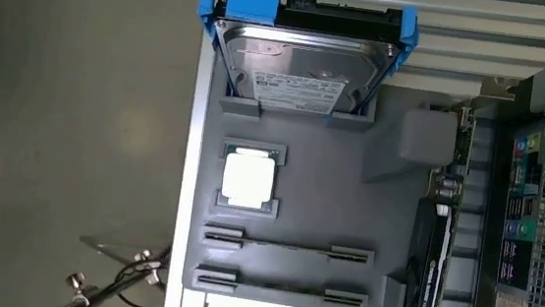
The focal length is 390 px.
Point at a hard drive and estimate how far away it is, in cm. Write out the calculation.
Location: (300, 55)
Opposite edges: (214, 38), (396, 68)
Apparent size = sqrt((396 - 214)^2 + (68 - 38)^2) = 184 px
Physical size ≈ 10.5 cm
Depth = focal length * physical size / apparent size = 390 * 10.5 / 184 = 22.3 cm
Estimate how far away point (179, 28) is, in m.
1.25
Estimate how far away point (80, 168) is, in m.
1.23
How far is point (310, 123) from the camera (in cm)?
34.4
